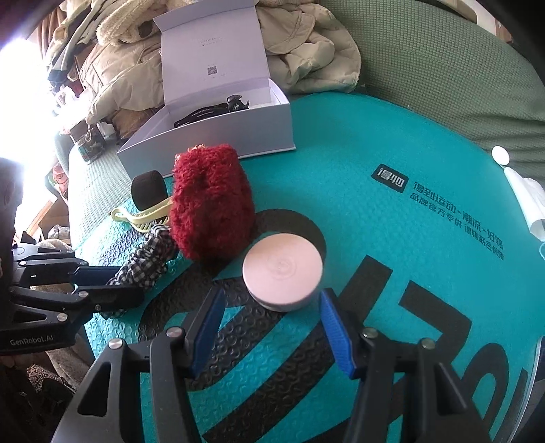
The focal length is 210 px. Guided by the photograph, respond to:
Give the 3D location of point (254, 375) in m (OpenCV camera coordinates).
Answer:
(-0.010, 0.086, 0.107)

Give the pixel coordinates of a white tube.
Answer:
(525,201)

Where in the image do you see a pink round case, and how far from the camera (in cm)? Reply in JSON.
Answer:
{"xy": [282, 269], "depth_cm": 12.5}

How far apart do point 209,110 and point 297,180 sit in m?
0.278

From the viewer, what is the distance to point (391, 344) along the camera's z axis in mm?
64

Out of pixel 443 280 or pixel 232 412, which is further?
pixel 443 280

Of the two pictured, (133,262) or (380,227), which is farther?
(380,227)

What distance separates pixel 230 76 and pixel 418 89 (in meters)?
0.441

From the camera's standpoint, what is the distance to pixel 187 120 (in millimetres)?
346

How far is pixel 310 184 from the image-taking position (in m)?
0.200

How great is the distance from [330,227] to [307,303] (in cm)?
6.7

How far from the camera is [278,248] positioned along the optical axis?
0.135 m

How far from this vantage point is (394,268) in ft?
0.449

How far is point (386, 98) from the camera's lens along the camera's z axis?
1.306ft

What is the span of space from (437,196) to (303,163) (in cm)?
16.1

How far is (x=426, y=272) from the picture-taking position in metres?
0.130

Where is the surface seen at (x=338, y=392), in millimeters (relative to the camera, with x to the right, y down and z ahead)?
(41, 94, 94)

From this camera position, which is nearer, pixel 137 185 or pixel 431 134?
pixel 137 185

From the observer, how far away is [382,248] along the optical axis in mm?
149
